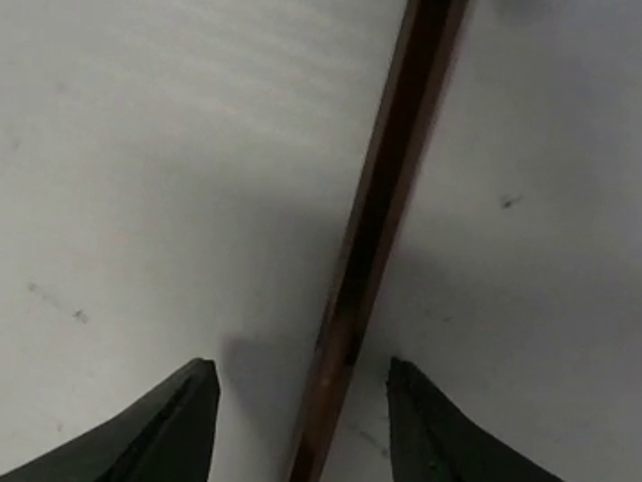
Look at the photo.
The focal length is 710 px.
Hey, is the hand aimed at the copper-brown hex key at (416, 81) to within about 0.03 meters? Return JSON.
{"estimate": false}
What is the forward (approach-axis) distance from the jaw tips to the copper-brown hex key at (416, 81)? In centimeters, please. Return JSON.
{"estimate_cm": 1.6}
